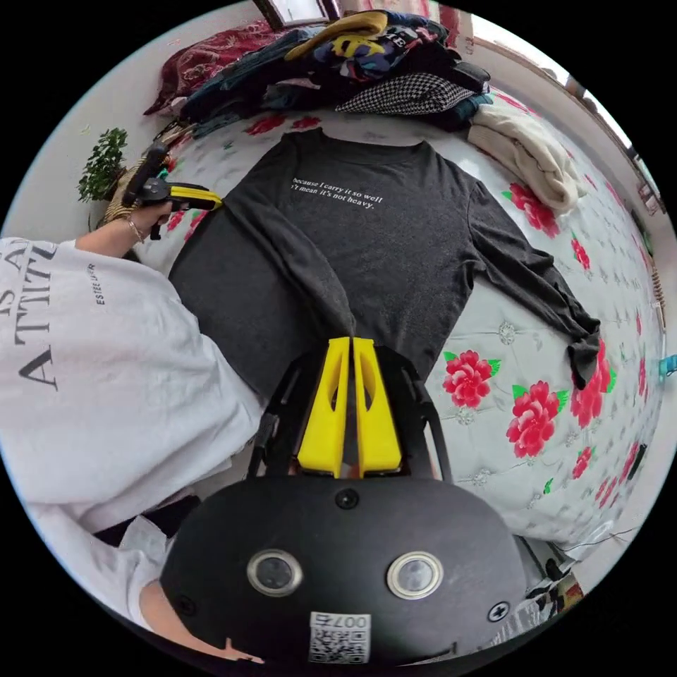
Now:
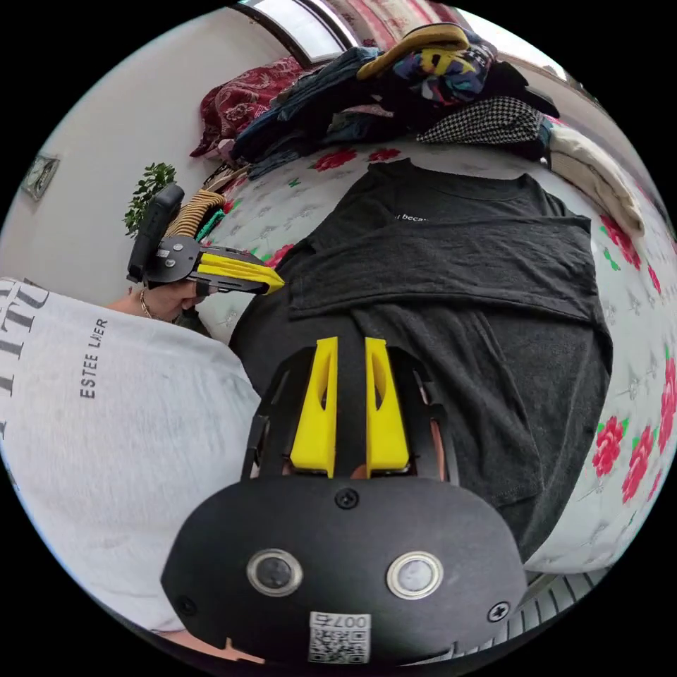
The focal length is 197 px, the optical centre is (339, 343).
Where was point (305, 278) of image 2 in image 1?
[216, 231]
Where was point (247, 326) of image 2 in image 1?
[177, 270]
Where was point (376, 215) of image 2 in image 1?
[272, 180]
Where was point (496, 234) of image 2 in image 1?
[361, 192]
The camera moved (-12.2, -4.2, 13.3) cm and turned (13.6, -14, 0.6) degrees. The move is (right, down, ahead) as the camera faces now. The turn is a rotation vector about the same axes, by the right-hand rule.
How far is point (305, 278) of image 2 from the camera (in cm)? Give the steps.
Match in image 1: (216, 231)
Lens distortion: too large to triangulate
Depth ≈ 33.1 cm
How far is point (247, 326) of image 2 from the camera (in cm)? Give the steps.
Match in image 1: (177, 270)
Lens distortion: too large to triangulate
Depth ≈ 36.1 cm
